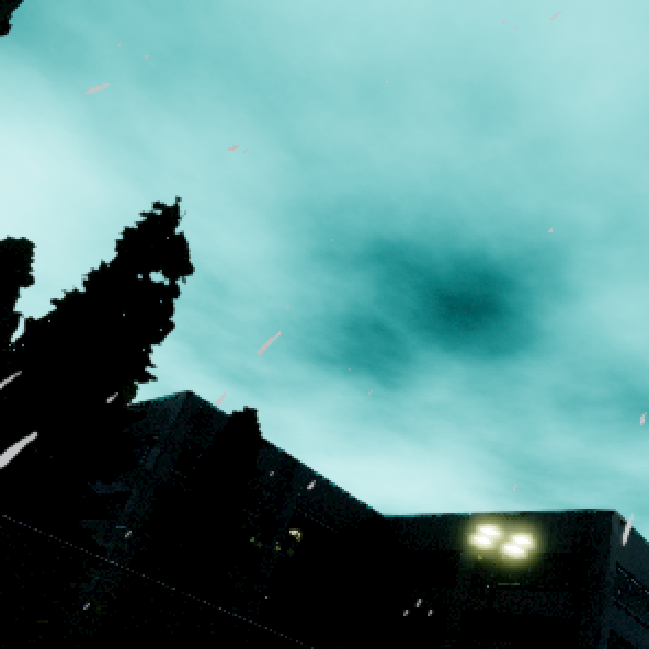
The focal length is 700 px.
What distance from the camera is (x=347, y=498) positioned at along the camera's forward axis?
1713 inches

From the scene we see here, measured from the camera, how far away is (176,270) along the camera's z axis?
22.4 meters

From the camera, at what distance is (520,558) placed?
35.9m

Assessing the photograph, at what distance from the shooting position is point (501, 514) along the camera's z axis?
38435 mm

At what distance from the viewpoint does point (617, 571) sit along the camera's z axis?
3314cm

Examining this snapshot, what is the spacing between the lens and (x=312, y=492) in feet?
137

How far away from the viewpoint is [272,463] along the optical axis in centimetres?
4032

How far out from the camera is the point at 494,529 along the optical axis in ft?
82.7
